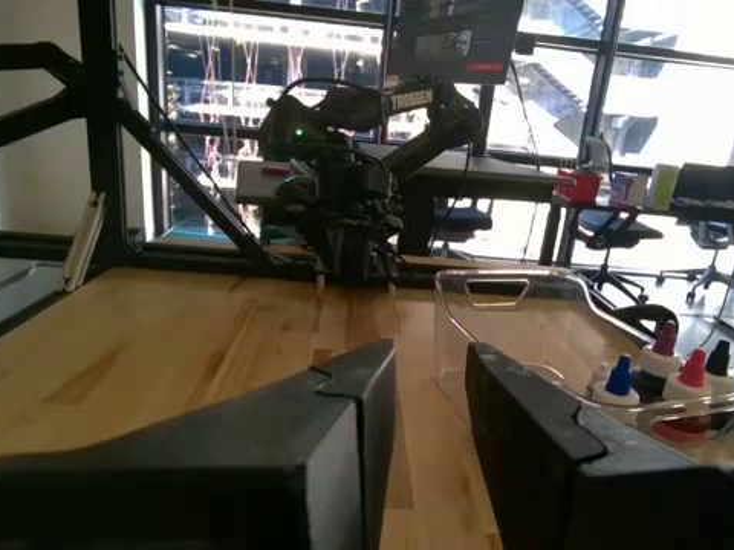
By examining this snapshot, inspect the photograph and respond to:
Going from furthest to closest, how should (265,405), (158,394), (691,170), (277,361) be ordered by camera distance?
(691,170) > (277,361) > (158,394) > (265,405)

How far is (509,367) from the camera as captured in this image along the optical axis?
88mm

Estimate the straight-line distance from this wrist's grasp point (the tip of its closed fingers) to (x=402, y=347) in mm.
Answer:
460

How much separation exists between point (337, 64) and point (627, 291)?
245.4 centimetres

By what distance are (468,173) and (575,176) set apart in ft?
4.789

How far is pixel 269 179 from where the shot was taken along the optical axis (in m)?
1.220

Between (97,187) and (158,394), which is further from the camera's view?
(97,187)

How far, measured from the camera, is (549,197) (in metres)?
1.147

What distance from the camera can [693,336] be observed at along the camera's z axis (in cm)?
273.0

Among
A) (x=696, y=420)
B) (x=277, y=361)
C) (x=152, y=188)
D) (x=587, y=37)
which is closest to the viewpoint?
(x=696, y=420)

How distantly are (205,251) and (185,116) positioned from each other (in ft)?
10.033

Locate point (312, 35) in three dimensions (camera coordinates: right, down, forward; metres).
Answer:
(-0.355, -1.577, 3.266)

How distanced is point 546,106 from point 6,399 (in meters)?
3.591

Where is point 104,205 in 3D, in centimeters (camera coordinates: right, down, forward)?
(-37.0, -9.8, 71.3)

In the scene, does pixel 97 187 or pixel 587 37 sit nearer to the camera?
pixel 97 187

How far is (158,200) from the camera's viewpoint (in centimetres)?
371.9

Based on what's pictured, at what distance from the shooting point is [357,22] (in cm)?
324.0

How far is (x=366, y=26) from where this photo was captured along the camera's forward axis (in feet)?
10.646

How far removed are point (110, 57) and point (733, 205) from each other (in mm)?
2631

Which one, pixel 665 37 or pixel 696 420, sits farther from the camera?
pixel 665 37

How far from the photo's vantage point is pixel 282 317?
617 mm

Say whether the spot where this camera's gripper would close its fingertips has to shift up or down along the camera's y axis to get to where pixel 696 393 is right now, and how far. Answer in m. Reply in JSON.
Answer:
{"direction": "down", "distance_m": 0.064}

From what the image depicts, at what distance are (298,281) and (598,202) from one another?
1.998 m

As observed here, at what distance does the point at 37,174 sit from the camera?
274.0 cm

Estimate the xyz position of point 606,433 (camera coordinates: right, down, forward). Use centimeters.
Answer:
(3.2, 2.1, 6.4)

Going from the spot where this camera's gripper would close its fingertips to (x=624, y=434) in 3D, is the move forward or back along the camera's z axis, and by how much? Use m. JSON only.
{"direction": "back", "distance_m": 0.045}

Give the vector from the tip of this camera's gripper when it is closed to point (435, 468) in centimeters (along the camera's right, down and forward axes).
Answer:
(3.6, 12.8, 26.2)
